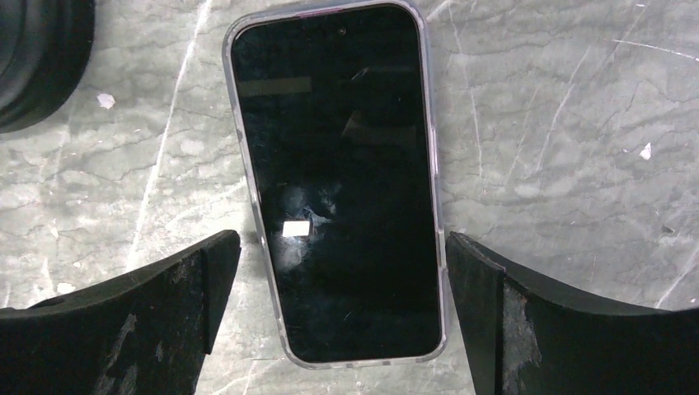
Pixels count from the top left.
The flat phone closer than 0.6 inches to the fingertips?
no

